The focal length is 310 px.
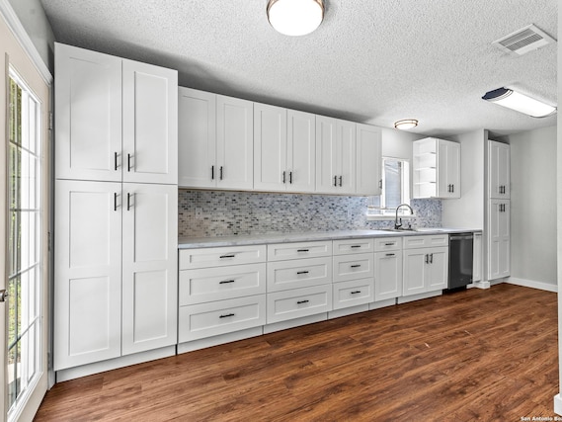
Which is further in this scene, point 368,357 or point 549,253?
point 549,253

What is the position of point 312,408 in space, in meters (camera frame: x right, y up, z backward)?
(0.19, -1.16, -1.85)

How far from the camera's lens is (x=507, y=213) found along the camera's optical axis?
201 inches

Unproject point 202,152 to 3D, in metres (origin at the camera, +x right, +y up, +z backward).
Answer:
(-0.73, 0.55, -2.97)

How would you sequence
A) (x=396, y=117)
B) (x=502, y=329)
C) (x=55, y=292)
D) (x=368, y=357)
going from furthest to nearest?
1. (x=396, y=117)
2. (x=502, y=329)
3. (x=368, y=357)
4. (x=55, y=292)

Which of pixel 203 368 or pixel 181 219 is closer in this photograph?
pixel 203 368

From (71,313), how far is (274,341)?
158 centimetres

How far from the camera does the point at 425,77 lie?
9.60 feet

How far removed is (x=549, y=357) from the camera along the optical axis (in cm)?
245

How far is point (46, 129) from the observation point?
203 centimetres

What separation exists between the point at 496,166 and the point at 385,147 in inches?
73.2

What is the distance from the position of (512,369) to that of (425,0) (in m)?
2.59

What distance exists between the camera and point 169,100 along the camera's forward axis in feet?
8.21

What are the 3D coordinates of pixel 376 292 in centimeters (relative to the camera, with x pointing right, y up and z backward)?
(114, -96, -368)

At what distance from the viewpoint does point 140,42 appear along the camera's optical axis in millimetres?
2368

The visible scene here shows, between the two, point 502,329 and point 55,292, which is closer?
point 55,292

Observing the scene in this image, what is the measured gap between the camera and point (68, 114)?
2.16 m

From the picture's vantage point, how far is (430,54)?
2.49 meters

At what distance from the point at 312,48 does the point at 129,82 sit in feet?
4.60

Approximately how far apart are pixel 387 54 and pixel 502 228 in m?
4.04

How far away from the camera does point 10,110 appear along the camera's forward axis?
4.79 ft

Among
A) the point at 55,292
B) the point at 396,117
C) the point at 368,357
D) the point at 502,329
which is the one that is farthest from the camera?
the point at 396,117

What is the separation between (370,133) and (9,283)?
149 inches
